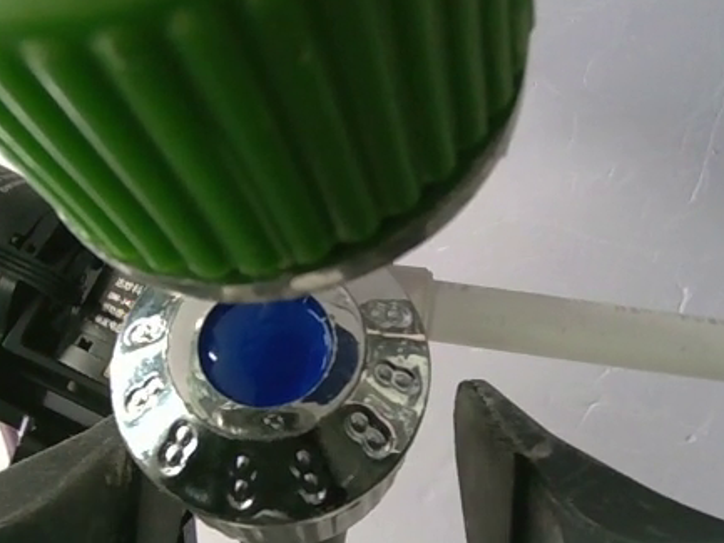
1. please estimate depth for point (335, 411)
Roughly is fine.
104 mm
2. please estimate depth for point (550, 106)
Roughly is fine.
620 mm
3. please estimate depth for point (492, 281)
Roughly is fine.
604 mm
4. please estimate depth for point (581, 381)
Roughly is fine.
589 mm
